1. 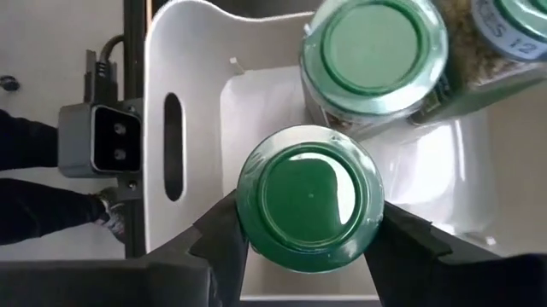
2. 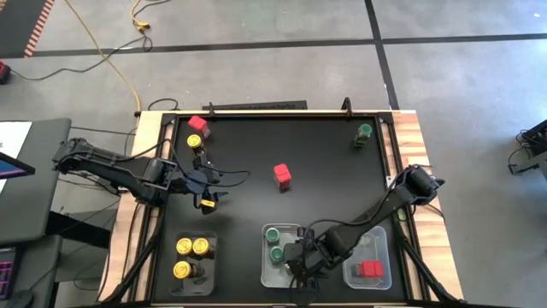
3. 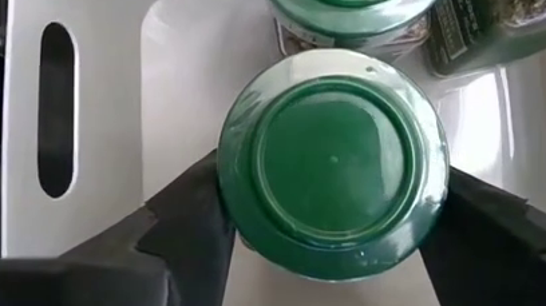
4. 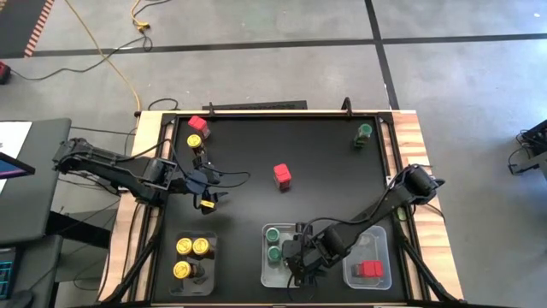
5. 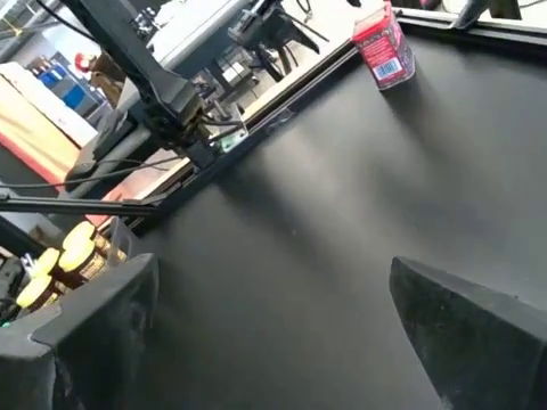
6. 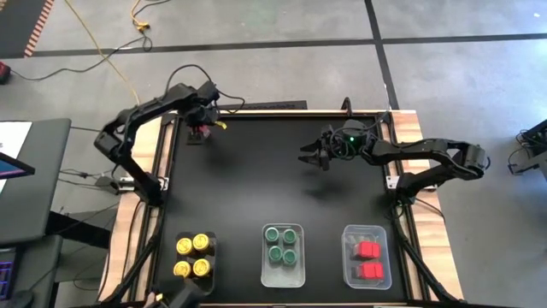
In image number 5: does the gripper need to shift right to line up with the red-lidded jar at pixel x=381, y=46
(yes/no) yes
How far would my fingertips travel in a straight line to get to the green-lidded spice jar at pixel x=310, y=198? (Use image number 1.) Approximately 2.8 centimeters.
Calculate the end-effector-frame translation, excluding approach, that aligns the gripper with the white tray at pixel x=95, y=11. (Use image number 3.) 8.2 centimeters left and 2.7 centimeters up to line up with the white tray at pixel x=95, y=11.
